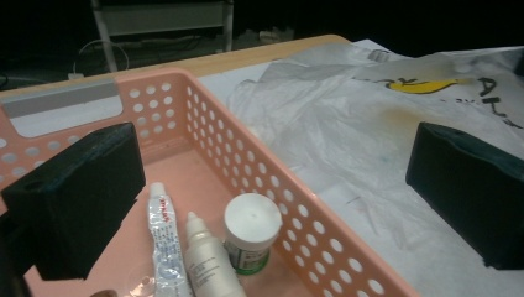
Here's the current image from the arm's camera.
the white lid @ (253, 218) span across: 3.8 cm
